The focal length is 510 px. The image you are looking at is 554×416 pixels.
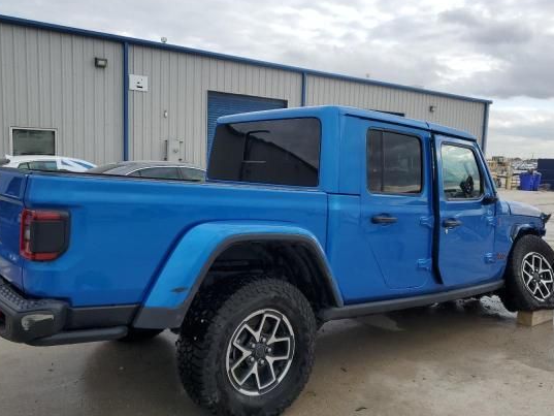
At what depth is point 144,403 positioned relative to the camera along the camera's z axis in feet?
10.9

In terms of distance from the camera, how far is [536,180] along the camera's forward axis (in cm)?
3236

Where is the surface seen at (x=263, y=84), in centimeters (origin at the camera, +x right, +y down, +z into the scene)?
(-46, -423, 1749)

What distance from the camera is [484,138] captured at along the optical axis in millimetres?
26704

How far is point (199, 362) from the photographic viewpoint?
9.08 feet

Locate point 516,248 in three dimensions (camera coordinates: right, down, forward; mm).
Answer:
(2330, 391, 5060)

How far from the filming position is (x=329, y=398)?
343cm

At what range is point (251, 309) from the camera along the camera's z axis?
293 cm

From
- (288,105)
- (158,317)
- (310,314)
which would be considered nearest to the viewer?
(158,317)

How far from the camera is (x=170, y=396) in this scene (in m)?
3.40

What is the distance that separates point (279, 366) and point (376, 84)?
19.2 meters

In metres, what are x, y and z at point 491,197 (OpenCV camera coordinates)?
(1.90, -0.09, 4.58)

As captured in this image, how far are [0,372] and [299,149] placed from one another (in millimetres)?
2682

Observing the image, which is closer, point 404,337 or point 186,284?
point 186,284

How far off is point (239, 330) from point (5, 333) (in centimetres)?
120

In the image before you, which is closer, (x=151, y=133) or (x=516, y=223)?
(x=516, y=223)

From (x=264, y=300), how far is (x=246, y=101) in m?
15.0

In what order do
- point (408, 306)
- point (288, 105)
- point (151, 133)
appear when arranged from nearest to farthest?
point (408, 306) < point (151, 133) < point (288, 105)

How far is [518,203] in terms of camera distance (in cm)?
517

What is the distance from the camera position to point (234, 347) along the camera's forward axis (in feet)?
9.65

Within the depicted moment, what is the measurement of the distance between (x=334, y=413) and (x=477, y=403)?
972mm

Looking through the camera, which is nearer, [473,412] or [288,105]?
[473,412]

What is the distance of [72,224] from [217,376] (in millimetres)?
1138
